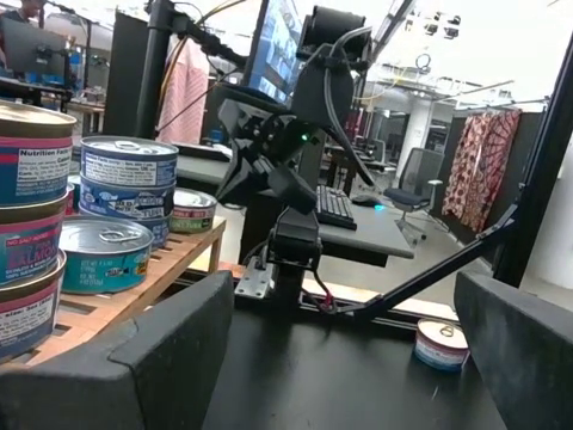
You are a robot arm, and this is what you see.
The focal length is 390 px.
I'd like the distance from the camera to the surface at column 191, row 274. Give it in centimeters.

Estimated at 71.6 centimeters.

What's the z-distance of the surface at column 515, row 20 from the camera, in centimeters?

Its depth is about 449.9 centimeters.

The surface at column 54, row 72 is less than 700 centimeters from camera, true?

yes

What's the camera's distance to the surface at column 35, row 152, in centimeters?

That's 18.6 centimeters.

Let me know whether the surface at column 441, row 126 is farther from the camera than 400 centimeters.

yes

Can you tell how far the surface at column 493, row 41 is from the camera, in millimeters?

Around 4673 millimeters.

